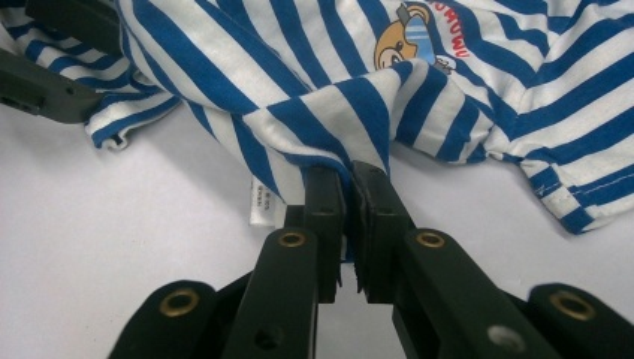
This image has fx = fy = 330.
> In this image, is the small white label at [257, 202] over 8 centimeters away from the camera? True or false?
true
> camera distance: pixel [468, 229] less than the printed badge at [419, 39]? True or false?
true
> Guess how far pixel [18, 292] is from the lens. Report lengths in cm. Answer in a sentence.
The camera is separated from pixel [18, 292] by 12.3 centimeters.
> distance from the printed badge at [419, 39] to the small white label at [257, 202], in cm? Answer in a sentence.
Measured point to point, the printed badge at [419, 39] and the small white label at [257, 202] are 10.1 centimeters apart.
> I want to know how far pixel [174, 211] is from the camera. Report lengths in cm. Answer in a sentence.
Pixel [174, 211] appears at a camera distance of 13.1 centimeters.
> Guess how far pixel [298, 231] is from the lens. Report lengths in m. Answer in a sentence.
From where the picture was taken, pixel [298, 231] is about 0.070 meters away.
